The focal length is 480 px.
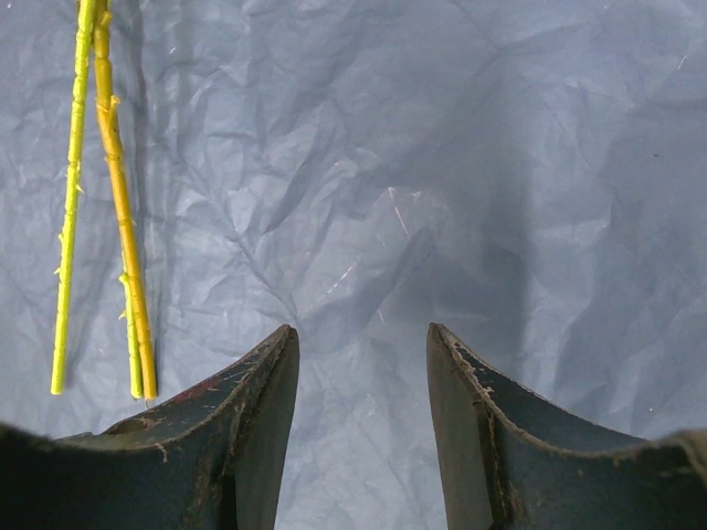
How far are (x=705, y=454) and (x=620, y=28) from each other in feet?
0.52

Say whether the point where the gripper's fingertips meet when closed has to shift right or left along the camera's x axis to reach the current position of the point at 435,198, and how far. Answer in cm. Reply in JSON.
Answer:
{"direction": "right", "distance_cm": 2.7}

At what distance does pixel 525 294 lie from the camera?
16.0 cm

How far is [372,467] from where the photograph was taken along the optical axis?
0.19m

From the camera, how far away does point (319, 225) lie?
192 mm

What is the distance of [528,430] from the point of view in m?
0.07

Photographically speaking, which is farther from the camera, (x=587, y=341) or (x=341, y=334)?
(x=341, y=334)

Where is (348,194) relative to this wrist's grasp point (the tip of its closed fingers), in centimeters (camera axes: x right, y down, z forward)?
(-0.5, -4.8, 3.6)

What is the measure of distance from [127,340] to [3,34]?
16.5cm

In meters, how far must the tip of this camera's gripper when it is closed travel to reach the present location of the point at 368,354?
0.04

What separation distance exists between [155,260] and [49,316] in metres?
0.08

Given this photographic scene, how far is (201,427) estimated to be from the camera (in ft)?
0.24

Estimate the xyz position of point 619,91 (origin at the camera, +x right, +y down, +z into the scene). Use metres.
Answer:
(0.085, -0.056, 0.148)

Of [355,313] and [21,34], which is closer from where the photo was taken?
[355,313]

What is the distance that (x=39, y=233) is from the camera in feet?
0.83

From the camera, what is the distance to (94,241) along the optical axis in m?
0.24

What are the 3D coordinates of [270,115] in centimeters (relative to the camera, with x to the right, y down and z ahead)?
(-3.4, -6.1, 19.8)

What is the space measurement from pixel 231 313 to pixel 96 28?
135mm

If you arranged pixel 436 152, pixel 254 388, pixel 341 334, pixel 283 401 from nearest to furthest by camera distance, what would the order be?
pixel 254 388, pixel 283 401, pixel 436 152, pixel 341 334

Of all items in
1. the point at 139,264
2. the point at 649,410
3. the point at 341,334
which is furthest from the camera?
the point at 139,264

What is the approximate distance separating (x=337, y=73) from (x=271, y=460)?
5.56 inches

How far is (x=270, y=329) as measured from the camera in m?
0.21

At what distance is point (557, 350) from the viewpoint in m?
0.16

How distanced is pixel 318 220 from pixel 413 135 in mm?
50

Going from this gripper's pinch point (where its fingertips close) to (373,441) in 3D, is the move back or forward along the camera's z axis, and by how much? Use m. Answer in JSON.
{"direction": "forward", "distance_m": 0.041}

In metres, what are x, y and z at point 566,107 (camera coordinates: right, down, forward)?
(0.070, -0.052, 0.153)
